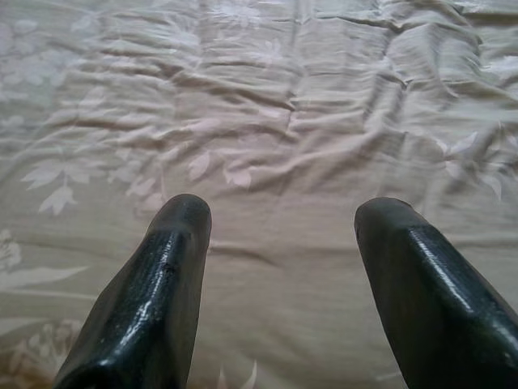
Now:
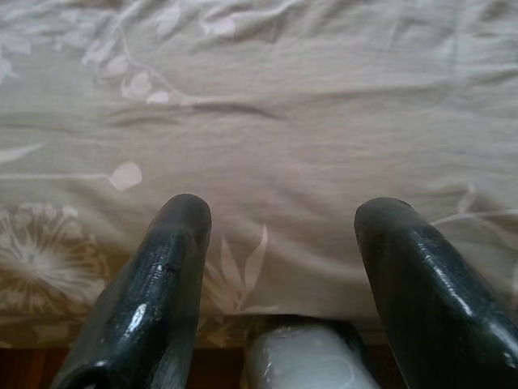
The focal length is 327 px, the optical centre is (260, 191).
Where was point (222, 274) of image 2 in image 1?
out of view
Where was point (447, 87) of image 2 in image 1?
hidden
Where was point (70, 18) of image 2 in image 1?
[123, 155]
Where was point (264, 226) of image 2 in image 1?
[255, 361]
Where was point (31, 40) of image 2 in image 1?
[90, 173]
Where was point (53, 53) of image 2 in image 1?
[105, 185]
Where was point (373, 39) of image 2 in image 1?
[359, 201]
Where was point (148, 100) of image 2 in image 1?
hidden
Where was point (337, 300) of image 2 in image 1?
out of view
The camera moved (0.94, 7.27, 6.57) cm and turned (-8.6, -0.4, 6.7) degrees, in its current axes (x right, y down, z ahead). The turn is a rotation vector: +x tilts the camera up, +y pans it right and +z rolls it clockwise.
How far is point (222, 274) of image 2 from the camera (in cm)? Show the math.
Match in image 1: out of view, so can't triangulate
Depth ≈ 21.0 cm
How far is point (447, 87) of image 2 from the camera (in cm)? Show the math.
Match in image 1: hidden, so can't triangulate
Depth ≈ 24.7 cm
